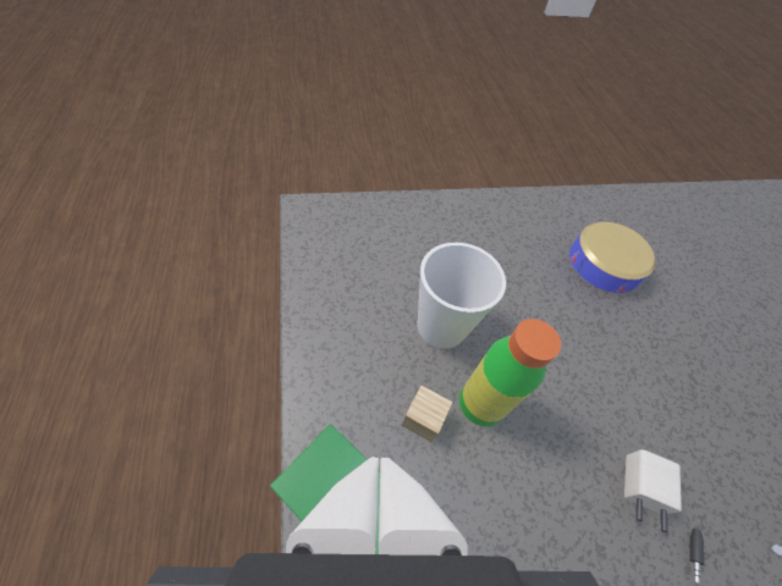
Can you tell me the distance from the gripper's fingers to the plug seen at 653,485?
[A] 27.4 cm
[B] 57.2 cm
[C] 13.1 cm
A

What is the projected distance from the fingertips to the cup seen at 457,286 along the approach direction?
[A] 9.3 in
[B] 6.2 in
A

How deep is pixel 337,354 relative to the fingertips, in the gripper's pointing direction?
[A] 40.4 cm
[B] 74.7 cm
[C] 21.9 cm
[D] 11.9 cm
C

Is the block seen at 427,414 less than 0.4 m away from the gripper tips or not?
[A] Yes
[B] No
A

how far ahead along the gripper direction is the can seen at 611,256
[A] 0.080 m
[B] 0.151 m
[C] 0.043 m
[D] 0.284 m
D

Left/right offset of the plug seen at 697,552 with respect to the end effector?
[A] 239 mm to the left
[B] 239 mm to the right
B

